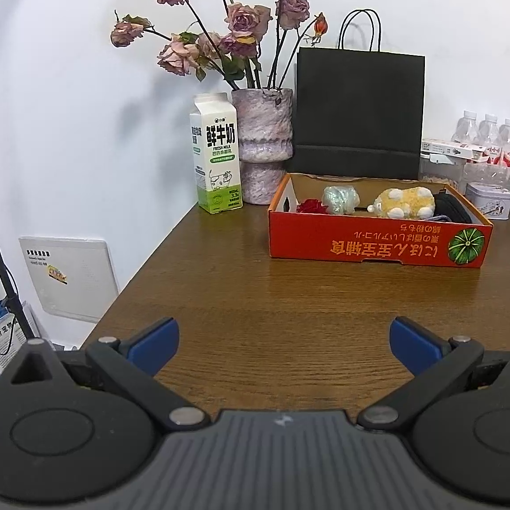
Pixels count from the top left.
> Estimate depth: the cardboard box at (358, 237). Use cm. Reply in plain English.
That's 45 cm.
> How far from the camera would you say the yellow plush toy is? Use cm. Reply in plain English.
I'd estimate 49 cm.
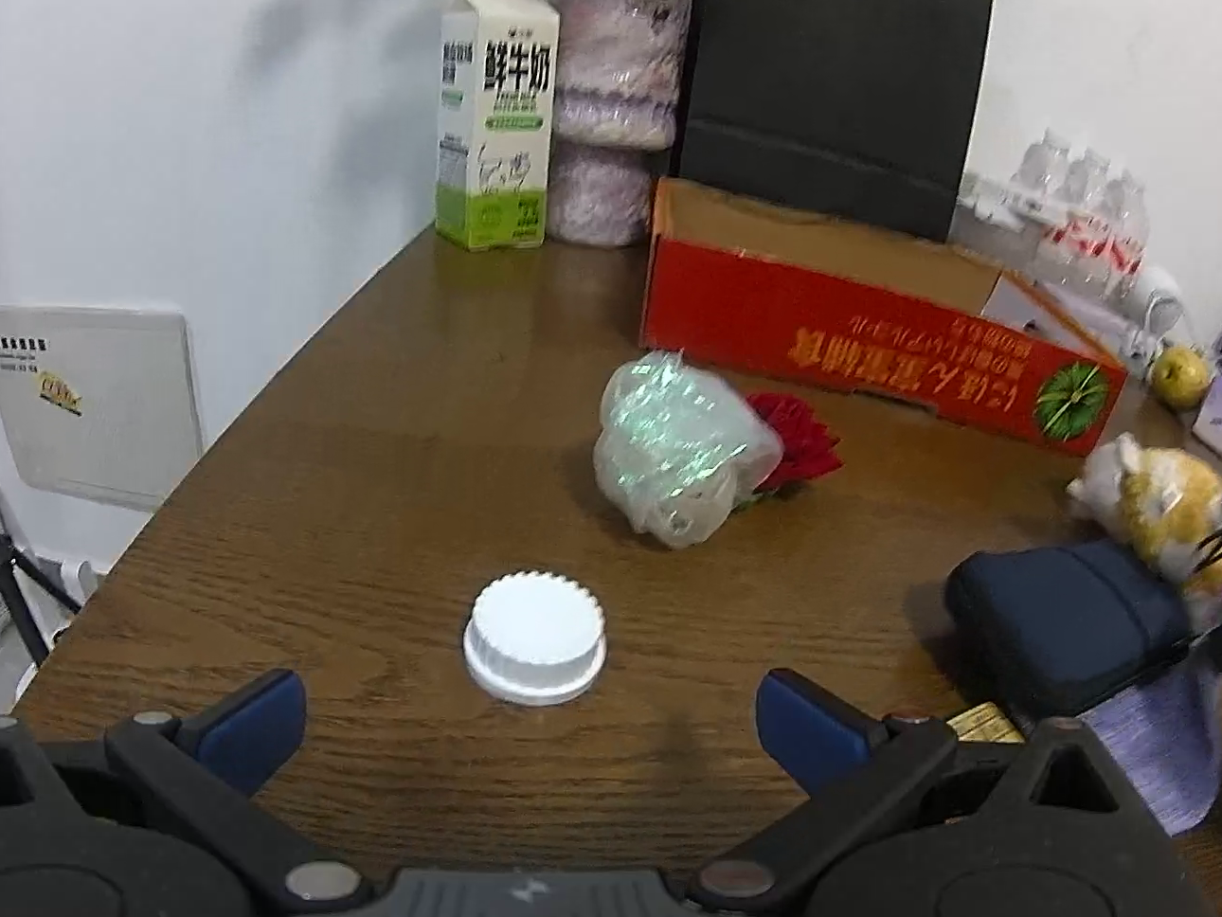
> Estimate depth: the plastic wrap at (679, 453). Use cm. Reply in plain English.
That's 23 cm.
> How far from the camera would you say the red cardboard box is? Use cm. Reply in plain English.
I'd estimate 37 cm.
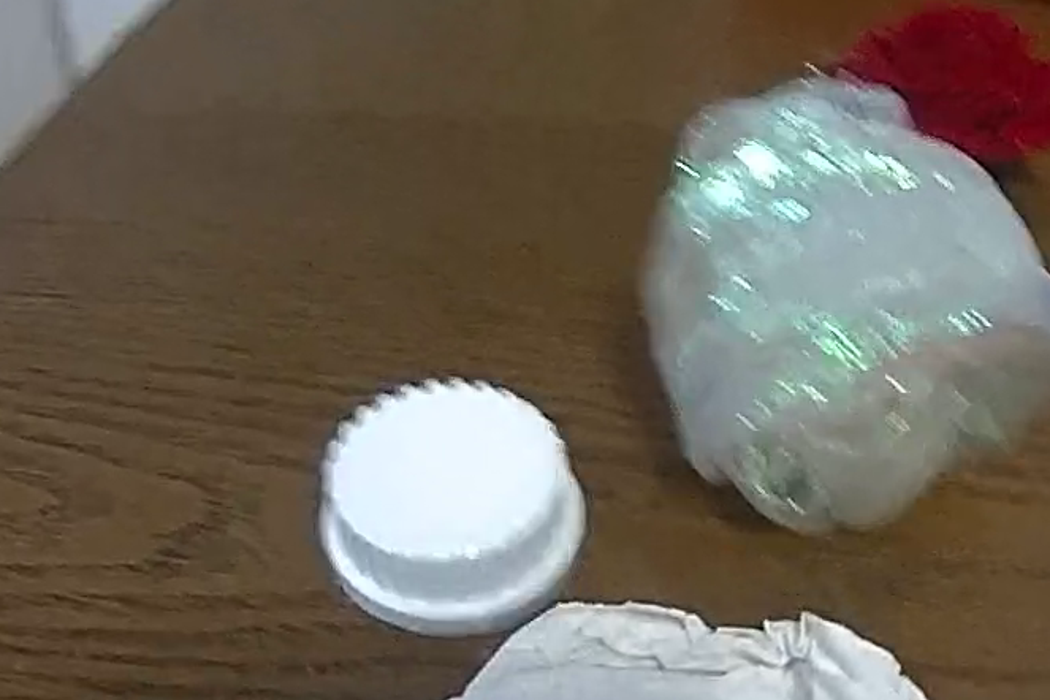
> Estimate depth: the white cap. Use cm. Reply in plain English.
That's 17 cm.
